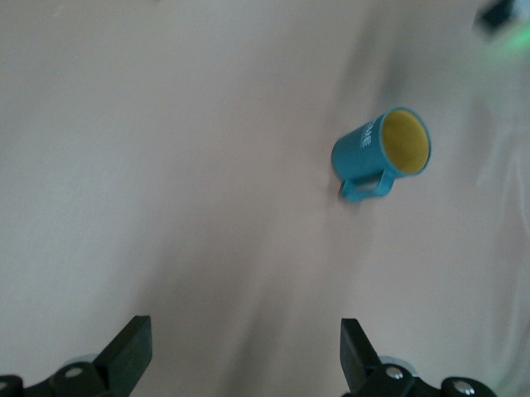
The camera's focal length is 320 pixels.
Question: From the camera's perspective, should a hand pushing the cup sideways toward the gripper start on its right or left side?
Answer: Right

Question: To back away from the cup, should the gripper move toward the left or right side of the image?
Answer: Left

